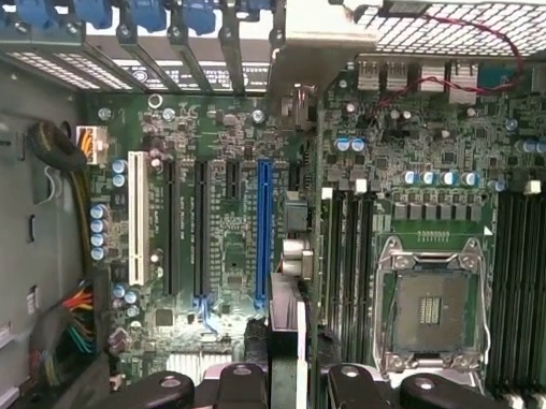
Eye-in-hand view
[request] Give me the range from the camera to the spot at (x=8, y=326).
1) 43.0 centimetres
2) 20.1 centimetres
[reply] 2) 20.1 centimetres
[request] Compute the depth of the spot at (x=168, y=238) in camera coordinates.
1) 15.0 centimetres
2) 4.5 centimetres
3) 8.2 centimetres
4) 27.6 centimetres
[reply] 4) 27.6 centimetres
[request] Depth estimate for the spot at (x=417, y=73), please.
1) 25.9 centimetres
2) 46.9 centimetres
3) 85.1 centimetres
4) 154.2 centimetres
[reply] 1) 25.9 centimetres
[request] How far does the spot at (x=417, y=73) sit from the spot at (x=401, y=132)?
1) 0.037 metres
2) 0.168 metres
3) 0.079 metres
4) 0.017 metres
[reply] 1) 0.037 metres
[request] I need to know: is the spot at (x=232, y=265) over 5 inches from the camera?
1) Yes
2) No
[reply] 1) Yes
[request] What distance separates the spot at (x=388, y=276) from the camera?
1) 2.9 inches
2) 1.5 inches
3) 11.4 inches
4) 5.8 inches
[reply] 3) 11.4 inches
